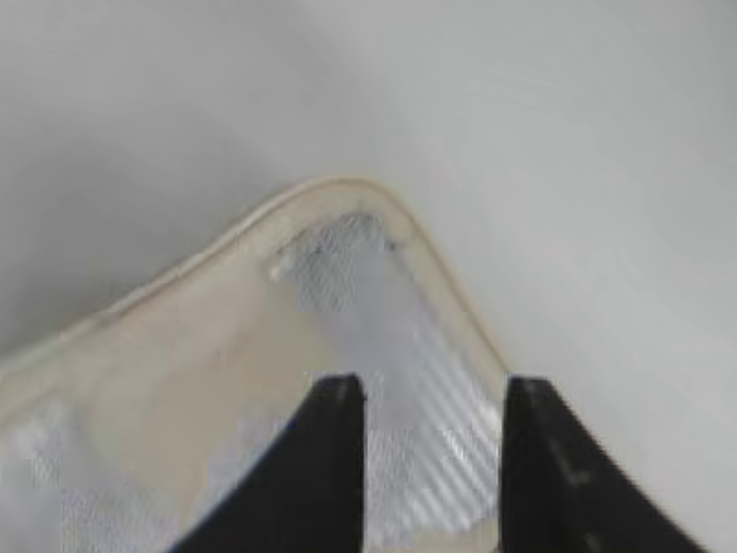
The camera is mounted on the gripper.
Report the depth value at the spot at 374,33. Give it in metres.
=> 0.485 metres
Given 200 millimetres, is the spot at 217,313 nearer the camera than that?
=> No
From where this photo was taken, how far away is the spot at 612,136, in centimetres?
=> 51.4 centimetres
